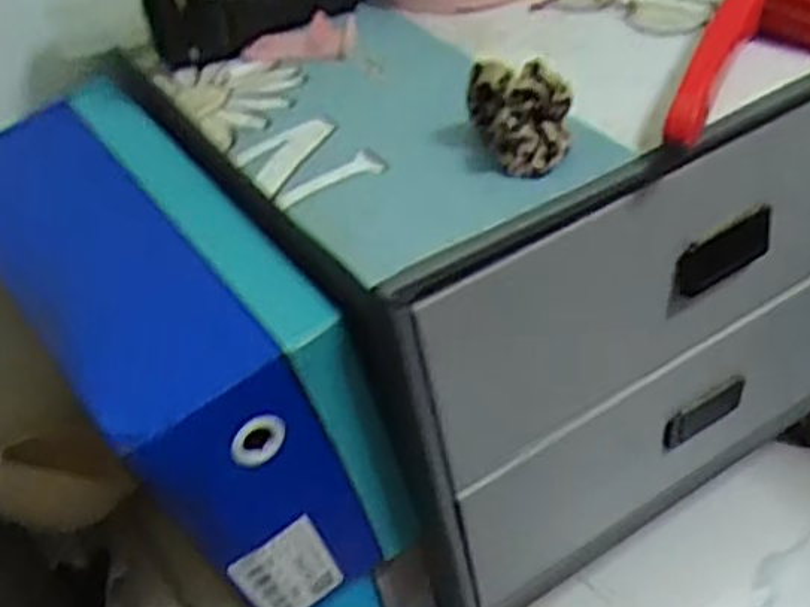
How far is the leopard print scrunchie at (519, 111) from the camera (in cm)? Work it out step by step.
Endpoints: (530, 59), (530, 178)
Actual size ≈ 6.2 cm
Size in pixels = 178 − 59 = 119 px
Focal length ≈ 870 px
Distance from the camera = focal length × actual size ÷ size in pixels = 870 × 6.2 ÷ 119 = 45.3 cm
